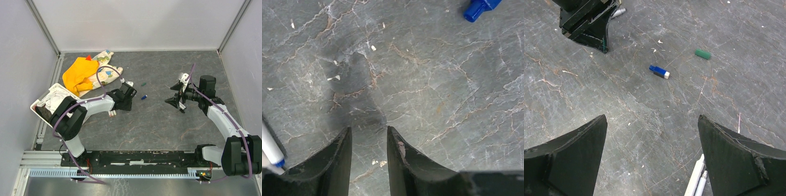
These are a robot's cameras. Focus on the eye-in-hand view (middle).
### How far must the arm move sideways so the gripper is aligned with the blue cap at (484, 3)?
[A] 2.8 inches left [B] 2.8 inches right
[B] 2.8 inches right

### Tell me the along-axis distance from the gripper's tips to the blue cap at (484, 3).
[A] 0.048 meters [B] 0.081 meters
[A] 0.048 meters

